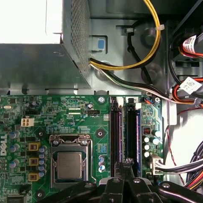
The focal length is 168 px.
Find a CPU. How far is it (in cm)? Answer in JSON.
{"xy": [69, 165], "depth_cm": 20.5}
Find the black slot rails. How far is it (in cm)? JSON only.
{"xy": [131, 131], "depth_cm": 20.6}
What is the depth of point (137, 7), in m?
0.207
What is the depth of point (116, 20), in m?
0.234
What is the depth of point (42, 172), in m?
0.202
